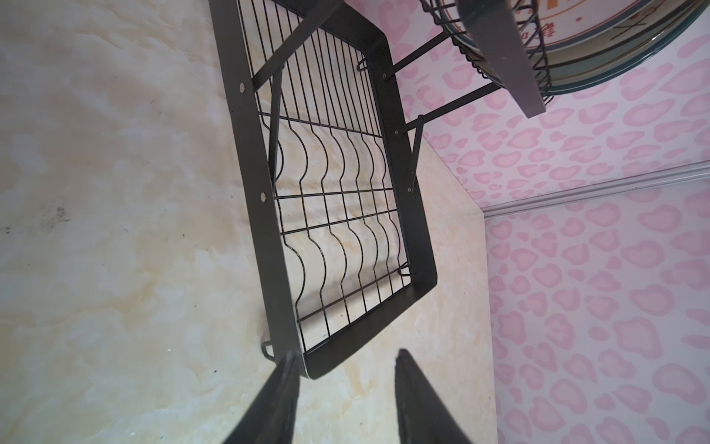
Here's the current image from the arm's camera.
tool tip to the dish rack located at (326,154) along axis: 0.290 m
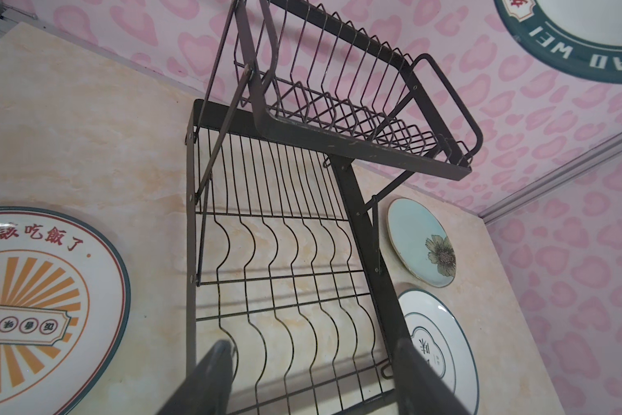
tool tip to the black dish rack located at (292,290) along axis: 0.238 m
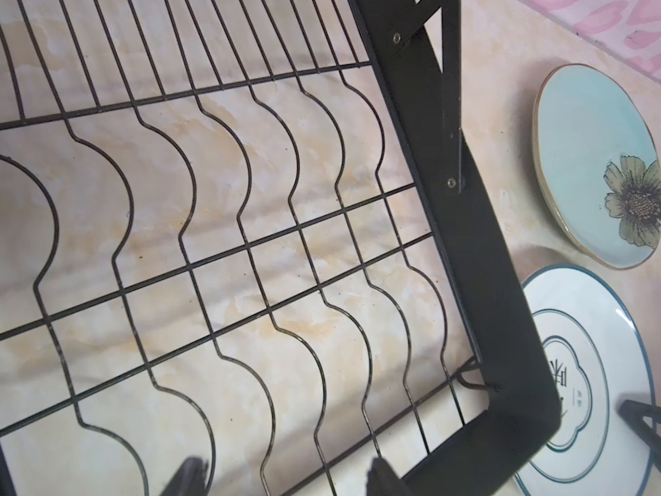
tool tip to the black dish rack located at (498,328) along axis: 0.144 m
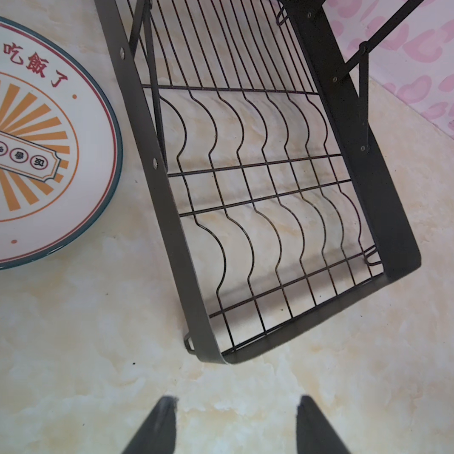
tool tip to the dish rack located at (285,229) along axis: 0.248 m
